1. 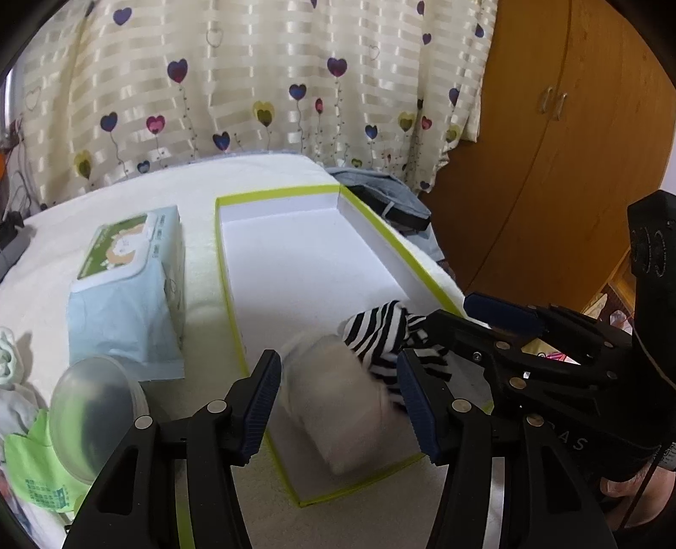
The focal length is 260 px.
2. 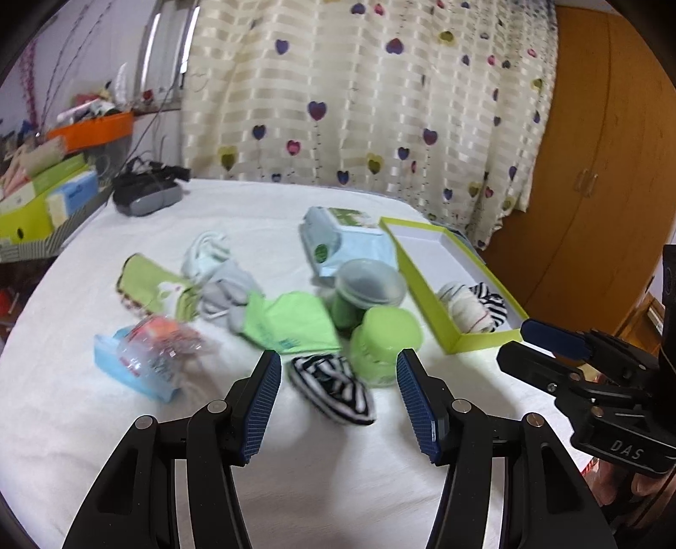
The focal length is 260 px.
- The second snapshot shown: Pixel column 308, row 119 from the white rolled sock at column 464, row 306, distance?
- 71.2 cm.
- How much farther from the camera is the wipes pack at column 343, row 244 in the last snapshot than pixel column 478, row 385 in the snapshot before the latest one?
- 12.7 cm.
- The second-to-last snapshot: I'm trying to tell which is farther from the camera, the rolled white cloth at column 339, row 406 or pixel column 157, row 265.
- Pixel column 157, row 265.
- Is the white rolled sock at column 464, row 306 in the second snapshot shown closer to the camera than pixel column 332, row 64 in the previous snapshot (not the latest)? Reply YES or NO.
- YES.
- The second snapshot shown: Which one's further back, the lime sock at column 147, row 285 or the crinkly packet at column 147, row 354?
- The lime sock.
